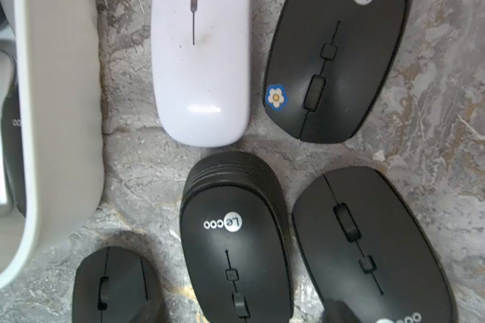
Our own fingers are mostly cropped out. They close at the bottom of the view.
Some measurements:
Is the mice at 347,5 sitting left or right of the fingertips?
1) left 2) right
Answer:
2) right
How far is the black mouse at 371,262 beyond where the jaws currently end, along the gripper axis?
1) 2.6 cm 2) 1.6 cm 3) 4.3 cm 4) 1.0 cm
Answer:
3) 4.3 cm
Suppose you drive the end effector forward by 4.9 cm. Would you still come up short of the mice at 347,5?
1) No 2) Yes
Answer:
2) Yes
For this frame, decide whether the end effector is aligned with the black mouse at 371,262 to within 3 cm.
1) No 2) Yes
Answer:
1) No
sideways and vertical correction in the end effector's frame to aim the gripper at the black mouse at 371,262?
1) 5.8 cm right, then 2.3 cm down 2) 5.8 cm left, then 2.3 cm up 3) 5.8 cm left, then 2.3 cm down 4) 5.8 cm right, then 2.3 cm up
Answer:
1) 5.8 cm right, then 2.3 cm down
